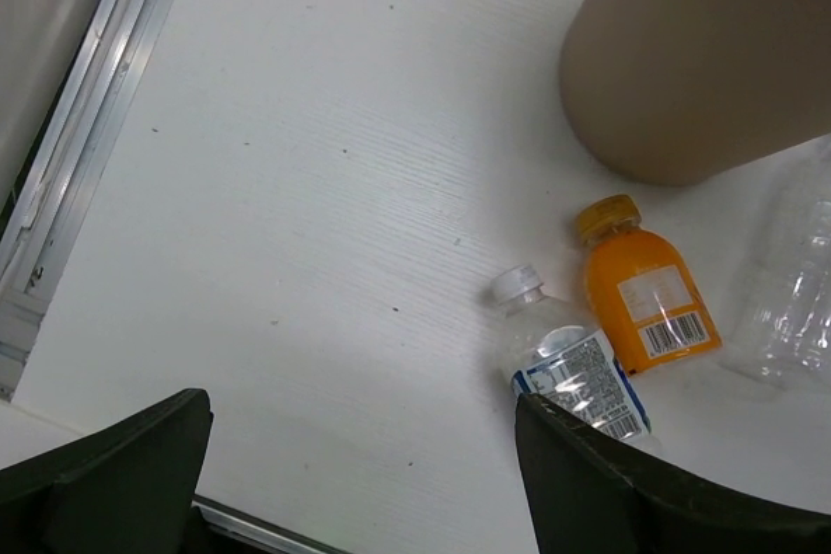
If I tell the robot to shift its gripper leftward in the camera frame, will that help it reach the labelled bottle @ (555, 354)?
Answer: no
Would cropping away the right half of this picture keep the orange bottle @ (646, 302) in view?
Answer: no
